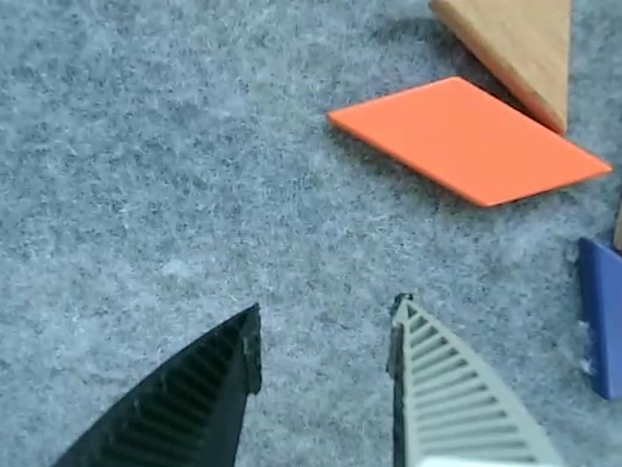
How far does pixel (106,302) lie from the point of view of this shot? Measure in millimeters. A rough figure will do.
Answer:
155 mm.
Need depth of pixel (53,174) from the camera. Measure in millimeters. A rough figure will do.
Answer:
150 mm.
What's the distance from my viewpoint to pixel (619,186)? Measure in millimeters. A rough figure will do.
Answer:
152 mm.
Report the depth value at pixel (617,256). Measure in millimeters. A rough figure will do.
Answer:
148 mm.
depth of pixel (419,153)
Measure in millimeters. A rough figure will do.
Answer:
142 mm.
